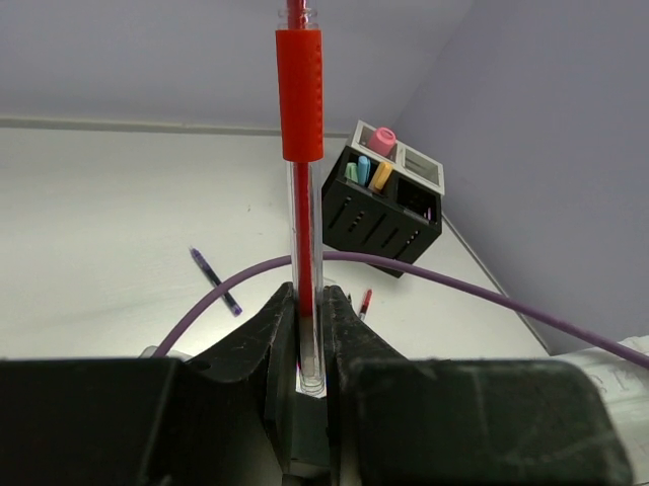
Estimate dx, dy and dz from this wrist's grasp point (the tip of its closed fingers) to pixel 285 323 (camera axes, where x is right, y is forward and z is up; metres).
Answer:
(-0.005, -0.045, -0.004)

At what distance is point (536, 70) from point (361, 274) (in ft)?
1.720

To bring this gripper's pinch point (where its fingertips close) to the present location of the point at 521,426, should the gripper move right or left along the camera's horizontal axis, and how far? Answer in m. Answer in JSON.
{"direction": "right", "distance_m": 0.021}

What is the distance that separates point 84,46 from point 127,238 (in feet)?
0.948

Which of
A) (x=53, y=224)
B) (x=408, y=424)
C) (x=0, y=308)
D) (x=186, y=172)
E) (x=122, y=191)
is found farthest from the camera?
(x=186, y=172)

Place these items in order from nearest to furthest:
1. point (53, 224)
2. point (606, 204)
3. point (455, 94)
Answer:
point (53, 224)
point (606, 204)
point (455, 94)

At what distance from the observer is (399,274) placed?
27.30 inches

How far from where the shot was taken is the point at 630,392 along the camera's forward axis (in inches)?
8.62

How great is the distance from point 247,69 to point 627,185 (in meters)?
0.690

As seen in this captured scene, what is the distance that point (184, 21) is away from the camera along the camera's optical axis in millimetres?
594

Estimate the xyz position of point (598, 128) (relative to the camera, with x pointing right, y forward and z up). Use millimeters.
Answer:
(474, 685, 211)

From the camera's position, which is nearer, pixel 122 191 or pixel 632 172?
pixel 122 191

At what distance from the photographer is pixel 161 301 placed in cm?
48.7

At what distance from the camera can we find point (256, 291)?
21.91 inches

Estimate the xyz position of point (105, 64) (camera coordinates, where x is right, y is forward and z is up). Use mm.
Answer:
(-332, 589, 277)

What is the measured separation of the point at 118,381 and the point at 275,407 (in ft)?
0.178

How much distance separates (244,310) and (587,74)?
0.704 meters

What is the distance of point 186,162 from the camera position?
25.70 inches

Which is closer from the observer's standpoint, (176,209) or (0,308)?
(0,308)

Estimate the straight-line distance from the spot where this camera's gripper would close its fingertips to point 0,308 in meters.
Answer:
0.421

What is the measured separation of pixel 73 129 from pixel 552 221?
857 millimetres

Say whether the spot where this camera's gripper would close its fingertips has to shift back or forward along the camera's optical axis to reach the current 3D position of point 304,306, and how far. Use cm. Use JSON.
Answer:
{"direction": "back", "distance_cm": 3.4}

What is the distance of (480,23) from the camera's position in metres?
0.828

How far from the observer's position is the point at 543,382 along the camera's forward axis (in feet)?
0.109

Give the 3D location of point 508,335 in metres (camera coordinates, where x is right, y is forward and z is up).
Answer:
(0.337, 0.733, -0.162)

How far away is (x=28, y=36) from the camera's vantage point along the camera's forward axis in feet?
1.696

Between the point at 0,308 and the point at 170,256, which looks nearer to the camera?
the point at 0,308
